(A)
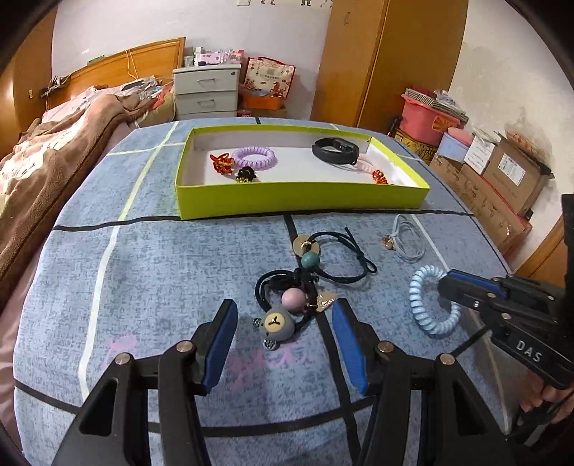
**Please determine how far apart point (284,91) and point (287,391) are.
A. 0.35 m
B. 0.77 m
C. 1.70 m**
C. 1.70 m

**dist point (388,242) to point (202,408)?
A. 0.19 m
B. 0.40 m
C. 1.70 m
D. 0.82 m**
A. 0.19 m

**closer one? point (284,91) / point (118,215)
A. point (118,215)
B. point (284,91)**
A. point (118,215)

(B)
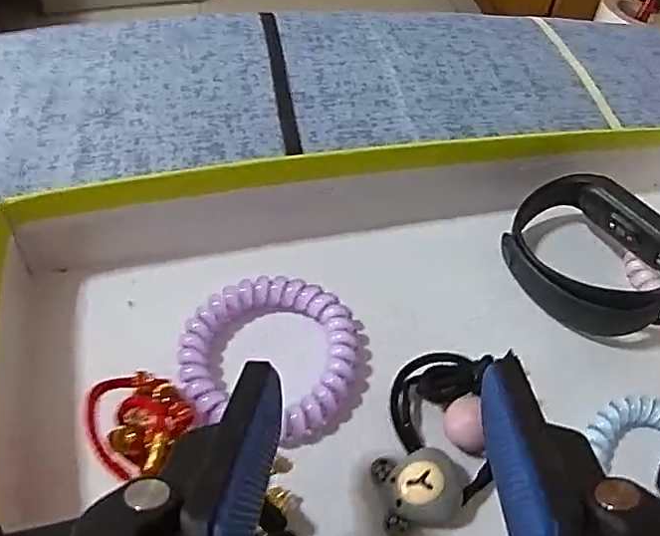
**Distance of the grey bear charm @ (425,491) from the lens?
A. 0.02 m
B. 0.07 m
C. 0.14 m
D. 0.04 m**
C. 0.14 m

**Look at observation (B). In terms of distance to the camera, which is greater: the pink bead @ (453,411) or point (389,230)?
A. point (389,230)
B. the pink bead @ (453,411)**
A. point (389,230)

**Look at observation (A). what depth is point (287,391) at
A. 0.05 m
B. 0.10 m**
B. 0.10 m

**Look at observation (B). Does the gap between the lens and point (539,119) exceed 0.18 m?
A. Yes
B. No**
A. Yes

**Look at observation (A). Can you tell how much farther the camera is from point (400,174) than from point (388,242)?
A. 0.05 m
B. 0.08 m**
B. 0.08 m

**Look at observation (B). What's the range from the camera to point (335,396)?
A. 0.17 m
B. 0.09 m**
A. 0.17 m

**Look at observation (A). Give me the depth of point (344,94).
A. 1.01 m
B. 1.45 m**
A. 1.01 m

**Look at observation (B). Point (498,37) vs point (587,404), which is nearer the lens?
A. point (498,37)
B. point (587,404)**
B. point (587,404)

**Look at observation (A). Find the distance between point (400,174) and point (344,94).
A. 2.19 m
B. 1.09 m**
B. 1.09 m

